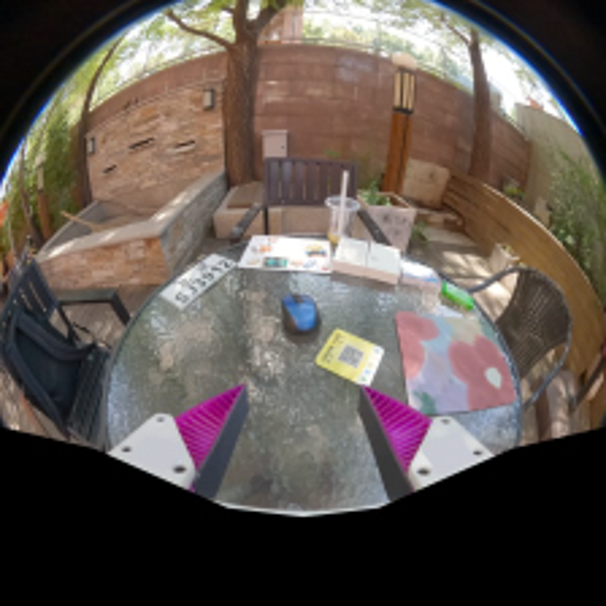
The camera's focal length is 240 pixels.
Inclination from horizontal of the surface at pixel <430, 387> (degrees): 1°
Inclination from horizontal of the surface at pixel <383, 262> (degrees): 1°
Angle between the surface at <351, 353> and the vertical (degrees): 87°
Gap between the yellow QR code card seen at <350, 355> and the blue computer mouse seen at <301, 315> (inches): 1.0 inches
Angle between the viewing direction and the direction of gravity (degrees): 47°
